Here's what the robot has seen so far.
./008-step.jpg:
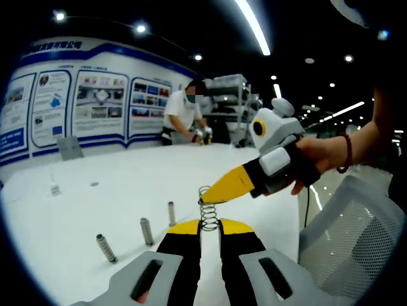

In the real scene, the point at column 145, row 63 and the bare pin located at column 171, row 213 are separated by 2.73 m, point to point.
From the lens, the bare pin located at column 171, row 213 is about 0.24 m away.
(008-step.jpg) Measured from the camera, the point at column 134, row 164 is 0.66 m away.
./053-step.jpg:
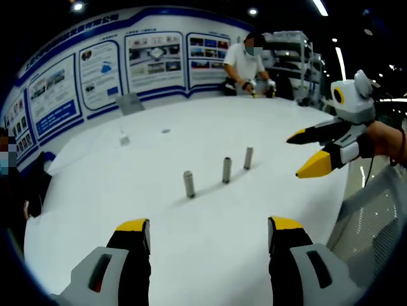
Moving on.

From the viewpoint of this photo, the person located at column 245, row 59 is 1.20 m away.
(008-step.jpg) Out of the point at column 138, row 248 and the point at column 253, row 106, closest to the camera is the point at column 138, row 248.
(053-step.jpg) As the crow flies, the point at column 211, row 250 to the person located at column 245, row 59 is 1.66 m.
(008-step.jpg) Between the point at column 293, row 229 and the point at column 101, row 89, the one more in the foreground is the point at column 293, row 229.
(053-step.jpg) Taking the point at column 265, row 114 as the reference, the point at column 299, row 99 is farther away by 0.44 m.
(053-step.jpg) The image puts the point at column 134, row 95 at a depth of 1.34 m.
